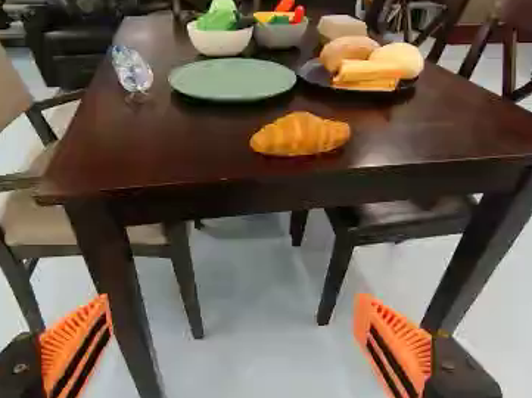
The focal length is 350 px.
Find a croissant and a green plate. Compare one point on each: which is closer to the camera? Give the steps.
Croissant: at (299, 133), depth ≈ 47.0 cm
Green plate: at (235, 80), depth ≈ 72.2 cm
Comparison: 47.0 < 72.2
Answer: croissant
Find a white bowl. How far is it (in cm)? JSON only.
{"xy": [220, 40], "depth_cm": 83.7}
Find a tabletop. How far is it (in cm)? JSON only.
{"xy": [189, 136], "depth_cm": 53.2}
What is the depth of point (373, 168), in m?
0.469
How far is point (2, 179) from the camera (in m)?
0.709
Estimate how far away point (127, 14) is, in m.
2.753
